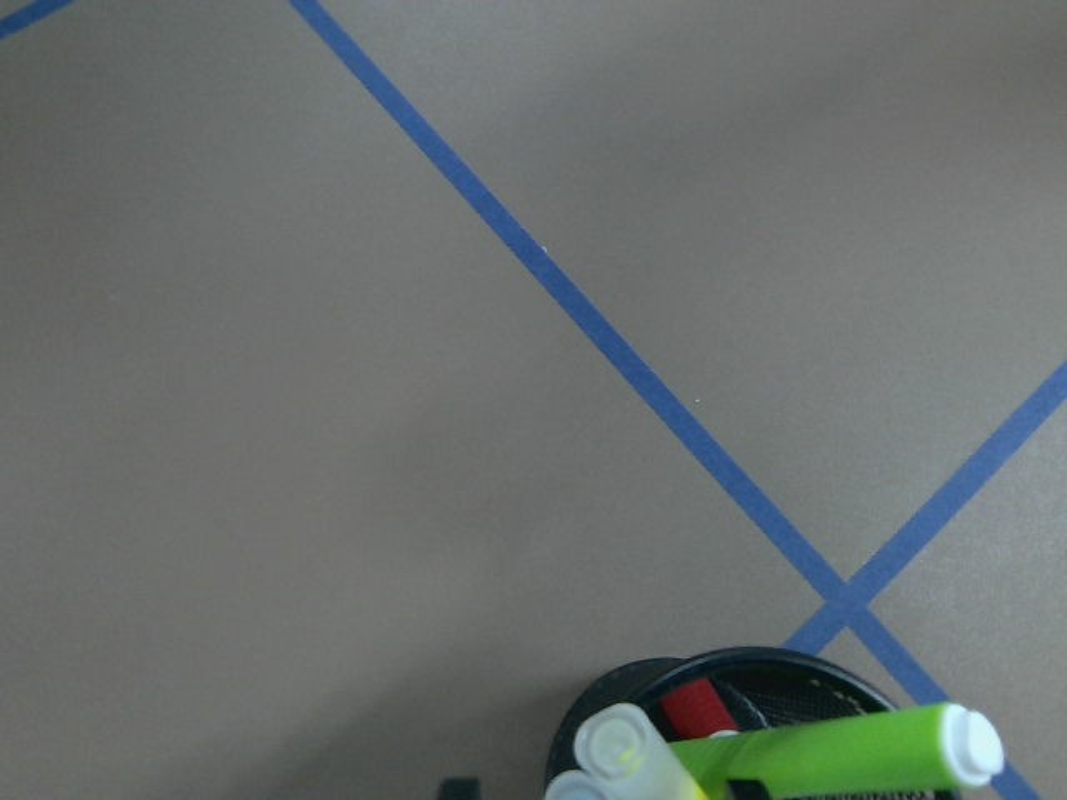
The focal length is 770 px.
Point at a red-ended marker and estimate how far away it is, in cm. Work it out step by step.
Pixel: (694, 709)
Opposite edges: (673, 729), (721, 701)
Apparent size = √((721 - 673)² + (729 - 701)²) = 56 px
Physical size ≈ 1.7 cm
Depth = focal length × physical size / apparent size = 770 × 1.7 / 56 = 23.4 cm
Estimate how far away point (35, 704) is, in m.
0.25
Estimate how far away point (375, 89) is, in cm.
32.7
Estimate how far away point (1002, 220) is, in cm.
32.0
